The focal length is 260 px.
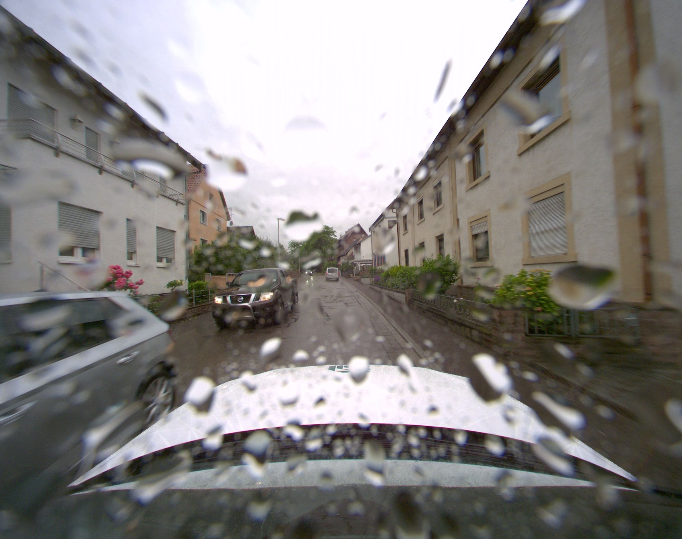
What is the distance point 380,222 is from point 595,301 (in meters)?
25.1

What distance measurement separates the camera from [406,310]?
8.93 metres

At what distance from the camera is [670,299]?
3.45 metres

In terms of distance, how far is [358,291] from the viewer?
17551 mm

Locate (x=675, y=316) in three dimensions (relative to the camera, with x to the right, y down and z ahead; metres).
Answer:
(4.41, 0.64, 3.41)

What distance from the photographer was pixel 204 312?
21.5 feet

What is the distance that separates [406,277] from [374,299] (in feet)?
6.26

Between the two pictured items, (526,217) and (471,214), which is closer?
(526,217)

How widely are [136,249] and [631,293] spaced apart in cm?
1230

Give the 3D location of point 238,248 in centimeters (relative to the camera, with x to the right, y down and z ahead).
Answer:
(-774, -139, 1847)

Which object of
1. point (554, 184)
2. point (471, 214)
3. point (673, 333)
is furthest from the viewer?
point (471, 214)

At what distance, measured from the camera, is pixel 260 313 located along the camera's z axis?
696cm

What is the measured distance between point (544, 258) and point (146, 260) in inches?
461

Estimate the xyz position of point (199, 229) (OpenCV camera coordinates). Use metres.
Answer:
(-14.12, -3.72, 24.69)

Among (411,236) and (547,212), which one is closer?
(547,212)

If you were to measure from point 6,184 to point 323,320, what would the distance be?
26.1 ft

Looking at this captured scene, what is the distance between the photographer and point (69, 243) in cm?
648

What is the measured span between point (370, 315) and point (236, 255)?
43.4 feet

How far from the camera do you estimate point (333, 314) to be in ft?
28.5

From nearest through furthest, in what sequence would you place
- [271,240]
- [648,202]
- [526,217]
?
[648,202], [526,217], [271,240]

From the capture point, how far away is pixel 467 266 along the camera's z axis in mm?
9145

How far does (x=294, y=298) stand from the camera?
10.6 metres

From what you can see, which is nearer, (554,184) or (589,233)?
(589,233)
